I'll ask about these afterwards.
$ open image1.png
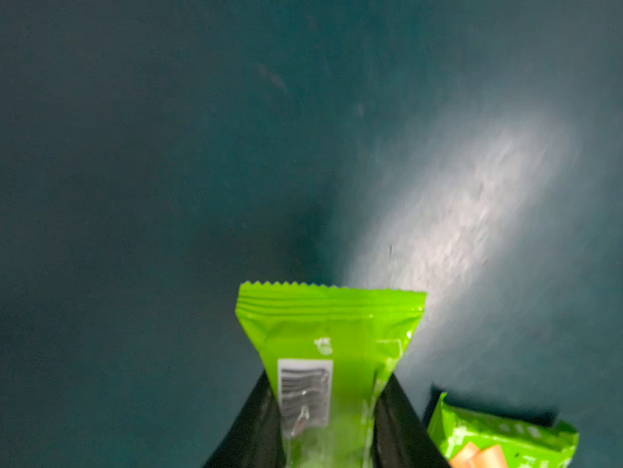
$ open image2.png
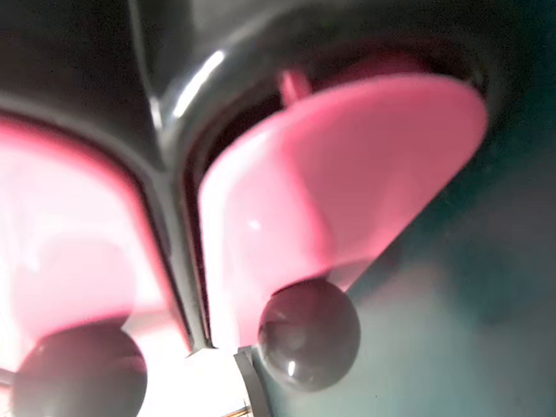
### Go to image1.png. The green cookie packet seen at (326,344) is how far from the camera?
7.0 cm

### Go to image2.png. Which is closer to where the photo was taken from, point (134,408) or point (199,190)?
Point (199,190)

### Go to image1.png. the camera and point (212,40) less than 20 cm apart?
Yes

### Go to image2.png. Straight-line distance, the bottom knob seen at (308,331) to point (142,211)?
5.8 cm

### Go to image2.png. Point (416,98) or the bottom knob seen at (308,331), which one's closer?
Point (416,98)

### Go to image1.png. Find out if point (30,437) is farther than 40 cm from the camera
No

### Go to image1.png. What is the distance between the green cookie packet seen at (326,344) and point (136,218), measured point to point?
11.0 cm

